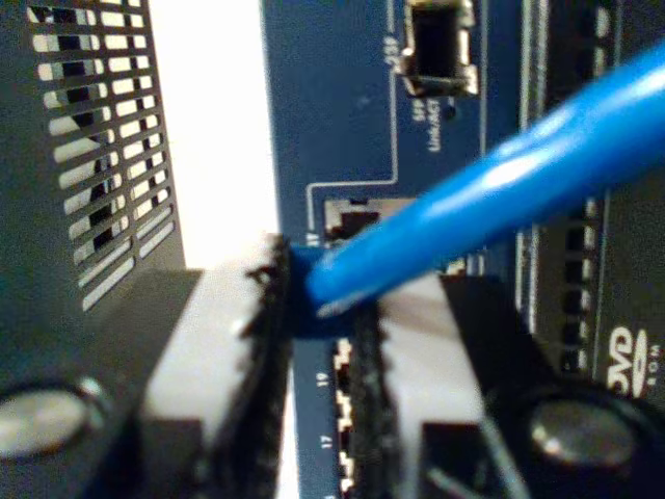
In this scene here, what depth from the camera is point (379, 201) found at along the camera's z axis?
12.1cm

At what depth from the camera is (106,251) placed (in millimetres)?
405

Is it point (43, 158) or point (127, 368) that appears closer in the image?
point (127, 368)

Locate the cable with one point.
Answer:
[509, 177]

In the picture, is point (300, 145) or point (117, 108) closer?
point (300, 145)

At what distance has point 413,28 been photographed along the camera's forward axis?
0.365ft

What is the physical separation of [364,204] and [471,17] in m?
0.04

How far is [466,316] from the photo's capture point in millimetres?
82

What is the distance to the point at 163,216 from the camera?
20.30 inches

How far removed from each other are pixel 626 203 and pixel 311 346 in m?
0.07

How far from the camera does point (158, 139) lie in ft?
1.71

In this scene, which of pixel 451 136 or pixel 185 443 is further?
pixel 451 136

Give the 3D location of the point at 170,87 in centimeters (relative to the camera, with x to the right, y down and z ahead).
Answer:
(-14.3, -13.4, 53.6)

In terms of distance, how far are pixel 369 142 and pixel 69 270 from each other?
0.29m

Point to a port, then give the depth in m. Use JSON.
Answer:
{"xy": [351, 219], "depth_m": 0.122}

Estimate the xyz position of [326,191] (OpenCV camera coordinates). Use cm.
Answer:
(-0.3, -1.1, 12.1)

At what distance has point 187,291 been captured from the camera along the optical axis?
0.09 metres

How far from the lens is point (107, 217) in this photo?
1.345 feet
